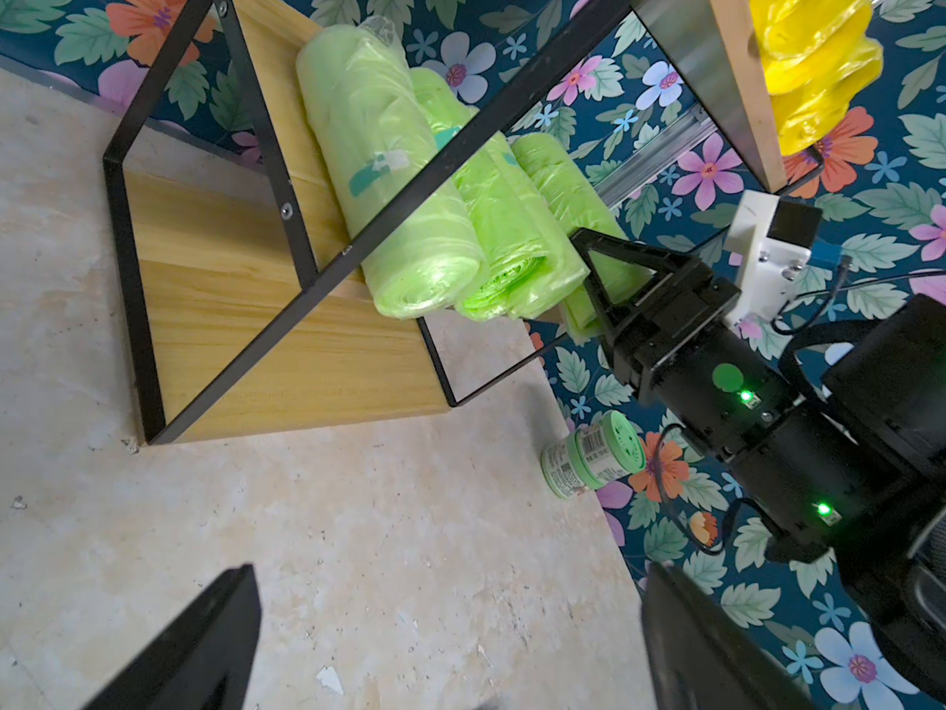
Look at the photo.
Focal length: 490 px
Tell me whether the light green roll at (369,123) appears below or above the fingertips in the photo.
above
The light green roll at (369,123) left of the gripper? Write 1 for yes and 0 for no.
1
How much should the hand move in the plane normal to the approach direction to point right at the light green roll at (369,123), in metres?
0.041 metres to the left, then 0.059 metres up
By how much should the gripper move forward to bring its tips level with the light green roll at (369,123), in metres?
0.169 metres
